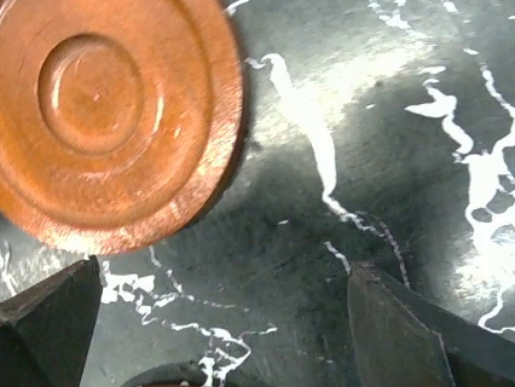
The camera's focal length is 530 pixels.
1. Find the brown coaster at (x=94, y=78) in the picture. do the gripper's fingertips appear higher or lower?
lower
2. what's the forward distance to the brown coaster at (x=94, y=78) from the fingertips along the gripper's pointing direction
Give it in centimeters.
6.6
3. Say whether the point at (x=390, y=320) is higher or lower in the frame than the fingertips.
lower
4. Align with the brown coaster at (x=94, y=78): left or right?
left
